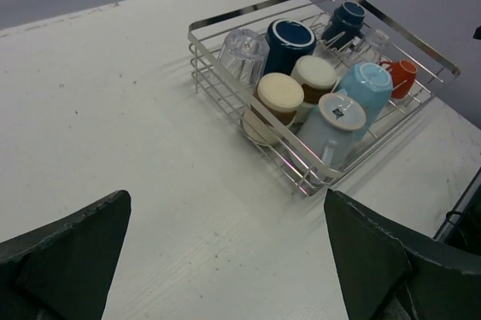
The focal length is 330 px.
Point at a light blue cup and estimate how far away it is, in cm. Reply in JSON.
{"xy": [366, 84], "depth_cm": 45.9}
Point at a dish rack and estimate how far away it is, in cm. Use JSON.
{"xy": [309, 7], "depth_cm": 81.6}
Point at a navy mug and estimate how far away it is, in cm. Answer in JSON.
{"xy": [348, 18], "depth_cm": 63.5}
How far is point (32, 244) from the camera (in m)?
0.088
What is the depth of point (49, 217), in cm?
39.1
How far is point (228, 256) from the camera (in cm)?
41.6
